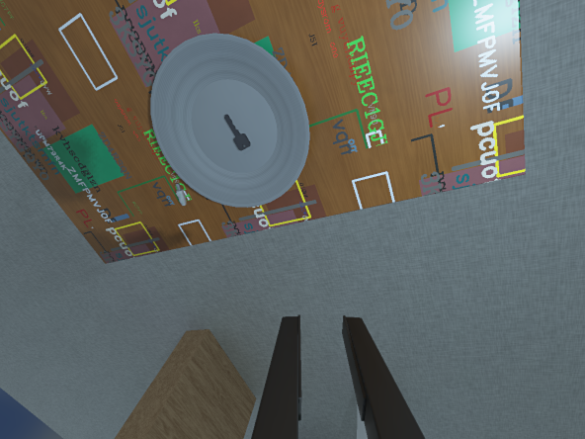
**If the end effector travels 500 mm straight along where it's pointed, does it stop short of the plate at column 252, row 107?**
No.

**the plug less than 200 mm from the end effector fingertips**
No.

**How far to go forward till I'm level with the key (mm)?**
258

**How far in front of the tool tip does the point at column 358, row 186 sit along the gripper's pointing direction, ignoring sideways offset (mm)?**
244

